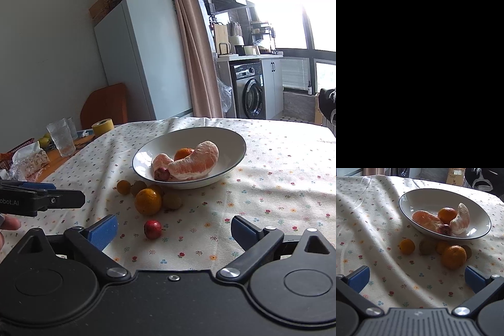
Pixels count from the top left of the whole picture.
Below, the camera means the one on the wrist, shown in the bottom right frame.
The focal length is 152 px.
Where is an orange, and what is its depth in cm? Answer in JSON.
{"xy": [453, 257], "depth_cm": 22.1}
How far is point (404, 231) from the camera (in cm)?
29.5
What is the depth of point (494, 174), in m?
1.065
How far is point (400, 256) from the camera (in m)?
0.245
